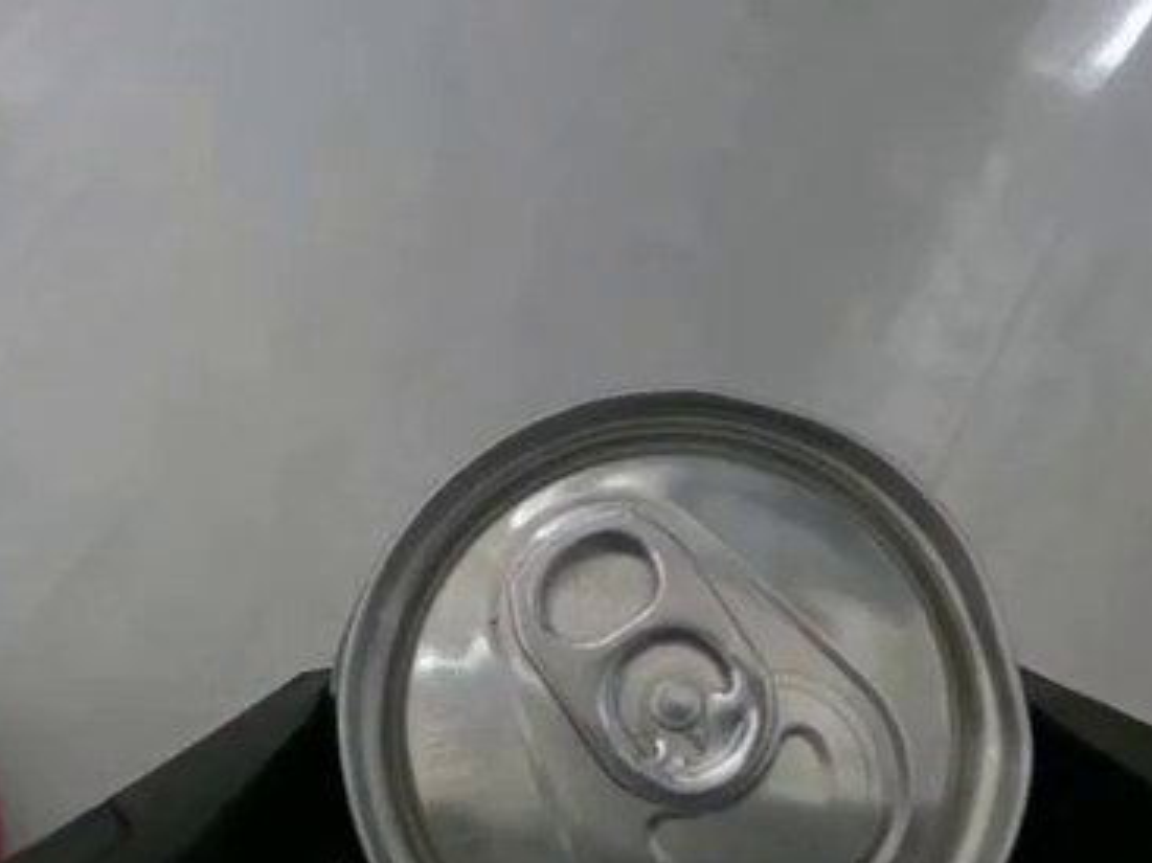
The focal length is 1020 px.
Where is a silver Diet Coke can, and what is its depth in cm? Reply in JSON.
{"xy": [685, 745], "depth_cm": 8.3}
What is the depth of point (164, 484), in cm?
20.9
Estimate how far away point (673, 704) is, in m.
0.083
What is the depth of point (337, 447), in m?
0.214
